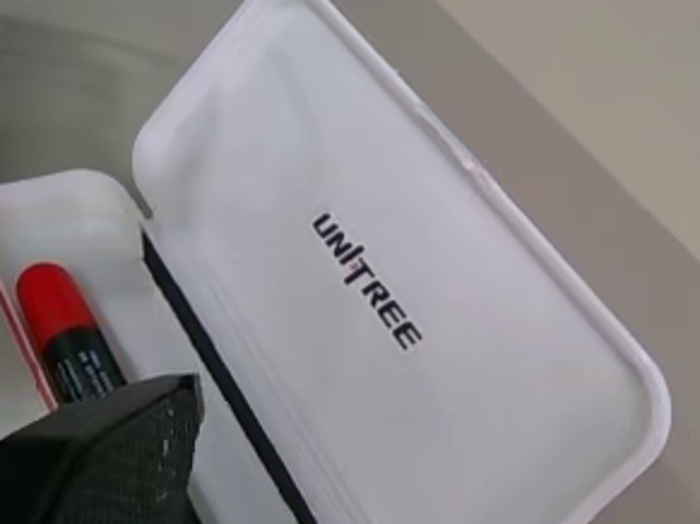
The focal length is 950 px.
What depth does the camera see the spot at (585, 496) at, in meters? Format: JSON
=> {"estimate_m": 0.204}
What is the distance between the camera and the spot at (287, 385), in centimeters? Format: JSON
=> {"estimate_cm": 26.7}
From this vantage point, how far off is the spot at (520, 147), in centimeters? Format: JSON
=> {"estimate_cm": 40.3}
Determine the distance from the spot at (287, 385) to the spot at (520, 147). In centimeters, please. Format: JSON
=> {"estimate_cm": 18.3}
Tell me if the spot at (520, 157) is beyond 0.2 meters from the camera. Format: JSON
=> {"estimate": true}
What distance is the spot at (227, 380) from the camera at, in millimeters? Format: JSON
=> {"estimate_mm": 284}
